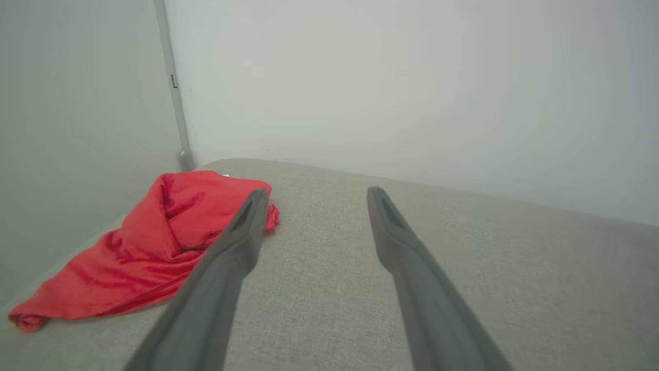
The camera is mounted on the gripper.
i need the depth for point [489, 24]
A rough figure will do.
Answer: 51 cm
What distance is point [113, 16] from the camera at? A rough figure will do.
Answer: 51 cm
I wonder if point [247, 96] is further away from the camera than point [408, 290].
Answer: yep
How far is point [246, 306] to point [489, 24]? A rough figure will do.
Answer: 66 cm
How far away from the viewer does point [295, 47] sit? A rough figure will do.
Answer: 61 cm
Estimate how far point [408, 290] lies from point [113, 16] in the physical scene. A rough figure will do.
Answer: 75 cm
